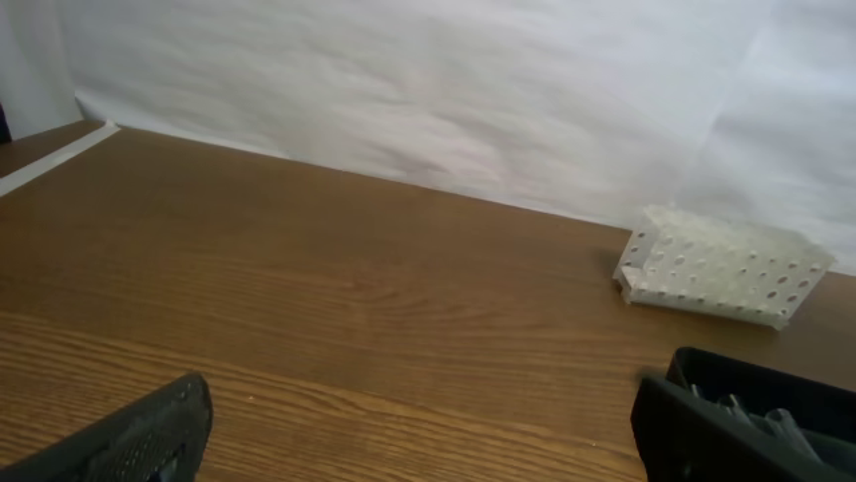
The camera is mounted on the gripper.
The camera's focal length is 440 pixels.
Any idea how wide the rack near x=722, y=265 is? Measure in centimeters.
9.9
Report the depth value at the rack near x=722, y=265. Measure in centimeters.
43.7
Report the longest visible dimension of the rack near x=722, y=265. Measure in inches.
7.5
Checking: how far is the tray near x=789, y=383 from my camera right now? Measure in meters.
0.331
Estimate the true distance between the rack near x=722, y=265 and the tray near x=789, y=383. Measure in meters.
0.138
